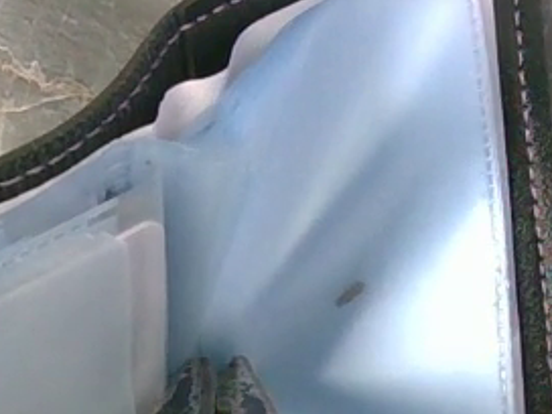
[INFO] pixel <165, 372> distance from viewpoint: 5.0 inches.
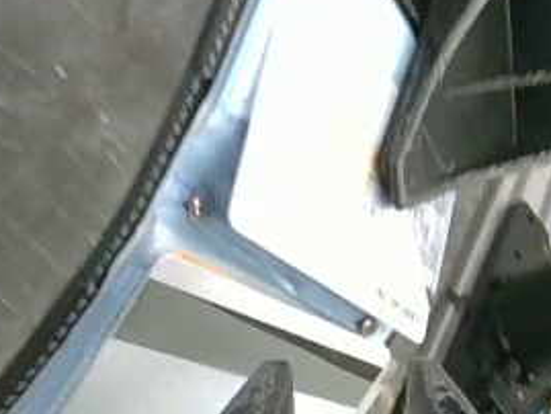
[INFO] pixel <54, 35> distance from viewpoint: 14.5 inches.
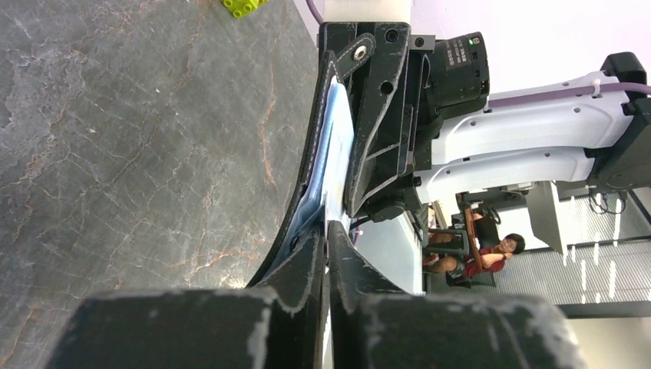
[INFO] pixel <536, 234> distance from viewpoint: 42.9 inches.
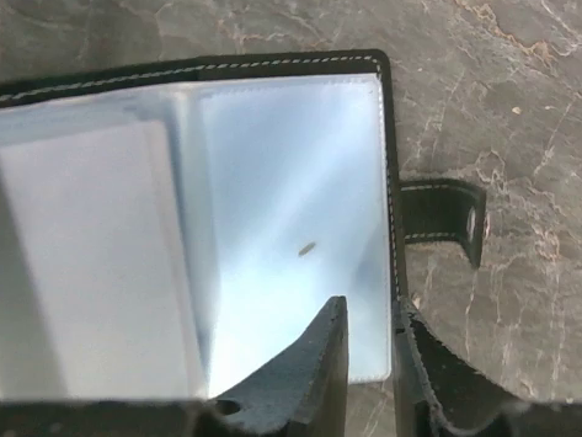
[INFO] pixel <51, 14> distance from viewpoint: 6.6 inches.
